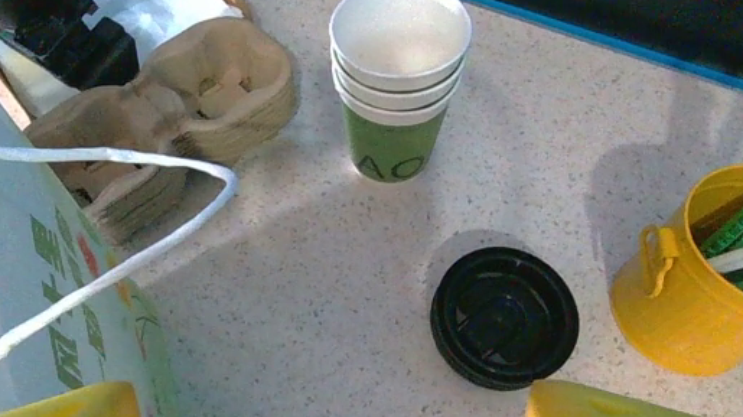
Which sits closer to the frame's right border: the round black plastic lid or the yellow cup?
the yellow cup
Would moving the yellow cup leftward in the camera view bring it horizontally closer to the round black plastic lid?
yes
